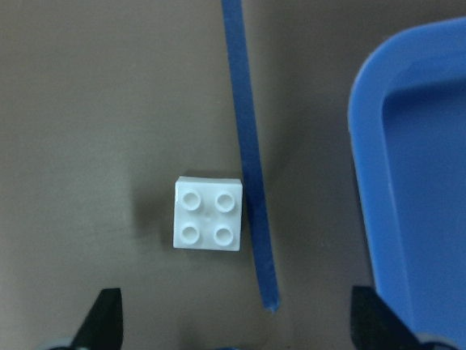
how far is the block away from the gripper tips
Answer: 4.2 cm.
